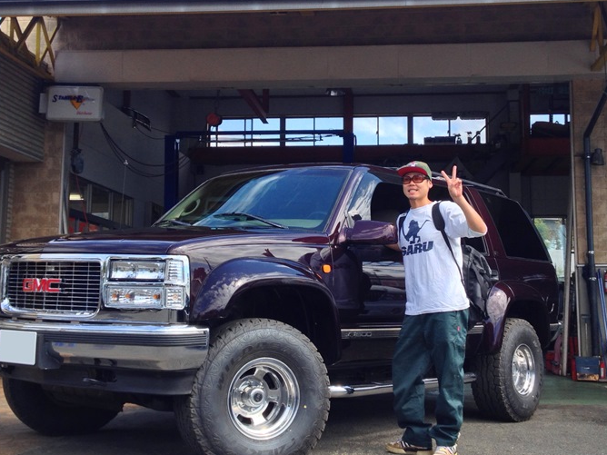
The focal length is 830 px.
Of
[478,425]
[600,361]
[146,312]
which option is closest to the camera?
[146,312]

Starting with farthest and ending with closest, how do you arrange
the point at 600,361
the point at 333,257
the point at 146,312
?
the point at 600,361, the point at 333,257, the point at 146,312

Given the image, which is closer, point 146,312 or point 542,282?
point 146,312

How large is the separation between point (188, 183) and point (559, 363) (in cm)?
1287

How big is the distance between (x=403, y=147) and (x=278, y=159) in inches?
123

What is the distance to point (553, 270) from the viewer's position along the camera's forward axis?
25.0ft

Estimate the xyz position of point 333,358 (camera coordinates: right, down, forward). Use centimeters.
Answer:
(18, 79, 505)

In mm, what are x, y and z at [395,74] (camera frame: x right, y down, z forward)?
(1240, -2064, 11046)

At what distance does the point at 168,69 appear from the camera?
11.3 m

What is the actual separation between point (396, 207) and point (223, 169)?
1663 cm

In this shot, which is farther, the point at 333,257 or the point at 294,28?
the point at 294,28

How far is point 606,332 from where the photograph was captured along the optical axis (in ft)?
34.2

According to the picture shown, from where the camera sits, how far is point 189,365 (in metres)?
4.12

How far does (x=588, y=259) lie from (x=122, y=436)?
23.2 feet

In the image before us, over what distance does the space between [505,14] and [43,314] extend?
8.16 m

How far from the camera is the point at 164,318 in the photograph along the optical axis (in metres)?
4.22

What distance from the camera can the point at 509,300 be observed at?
642 cm

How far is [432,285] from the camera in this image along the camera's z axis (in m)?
4.87

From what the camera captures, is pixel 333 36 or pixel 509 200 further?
pixel 333 36

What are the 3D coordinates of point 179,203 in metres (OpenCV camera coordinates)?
(-0.94, -0.18, 6.32)

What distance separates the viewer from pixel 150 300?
167 inches

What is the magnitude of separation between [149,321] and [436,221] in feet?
5.78

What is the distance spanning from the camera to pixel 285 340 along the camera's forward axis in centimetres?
450
